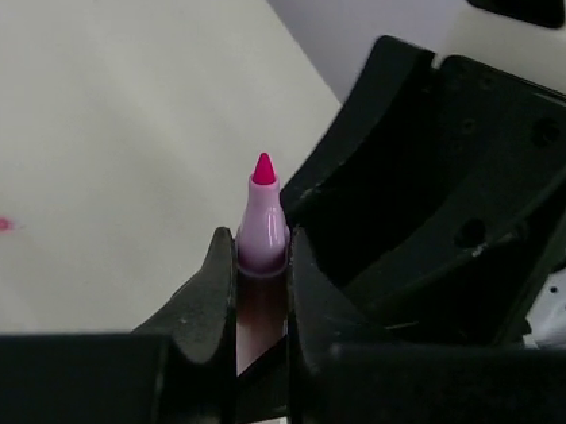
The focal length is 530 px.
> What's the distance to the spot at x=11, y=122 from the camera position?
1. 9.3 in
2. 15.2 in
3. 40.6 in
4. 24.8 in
2
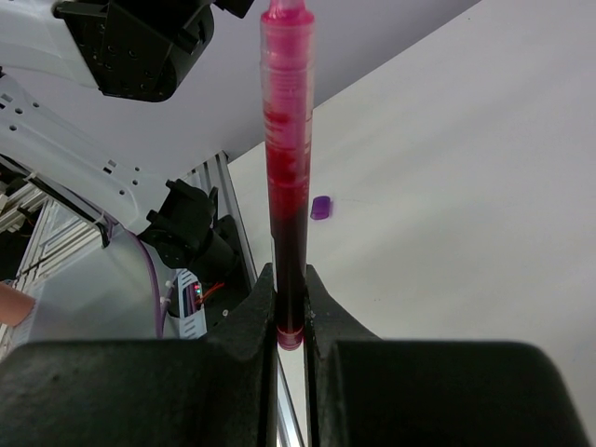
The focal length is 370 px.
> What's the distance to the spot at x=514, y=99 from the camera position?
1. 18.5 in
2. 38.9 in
1
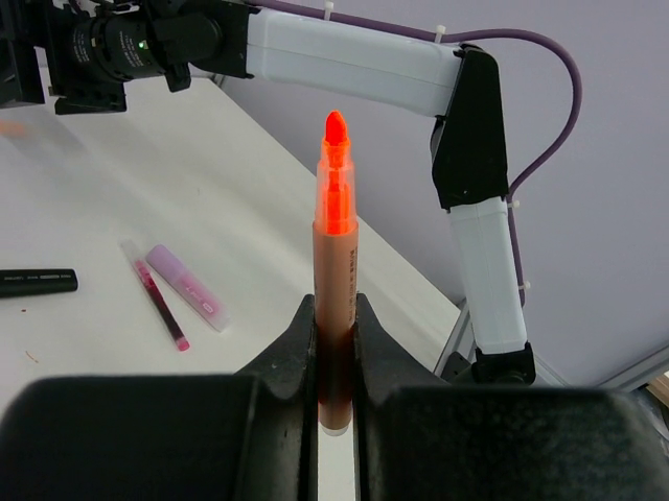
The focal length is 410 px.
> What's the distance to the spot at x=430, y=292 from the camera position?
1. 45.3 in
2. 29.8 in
2
